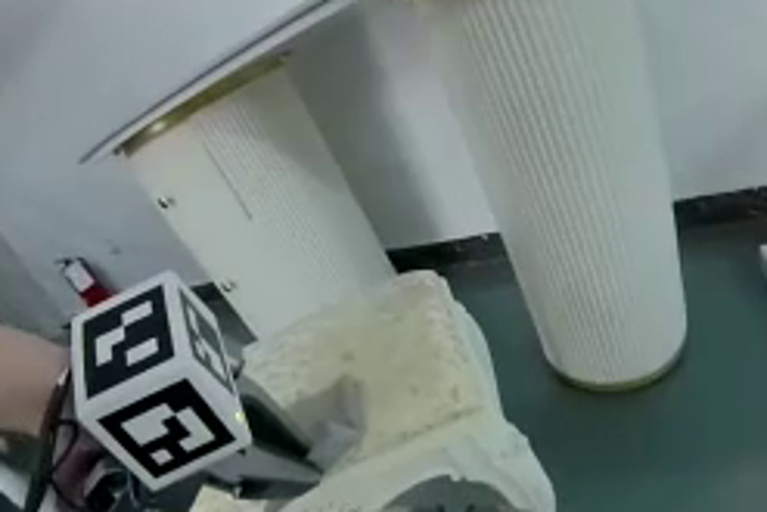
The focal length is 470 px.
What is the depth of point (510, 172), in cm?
64.3
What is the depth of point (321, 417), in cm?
39.7
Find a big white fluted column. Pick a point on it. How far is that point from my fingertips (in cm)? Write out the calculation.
Where the fingertips would meet: pixel (423, 489), depth ≈ 10.7 cm
Big white fluted column: pixel (240, 172), depth ≈ 85.6 cm
Forward = object depth - fingertip depth = 85.6 - 10.7 = 74.9 cm
Right of the fingertips ≈ -40.3 cm
Down from the fingertips ≈ -24.2 cm
Distance = √(forward² + right² + down²) = √(74.9² + (-40.3)² + (-24.2)²) = 88.4 cm
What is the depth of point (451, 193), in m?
1.270
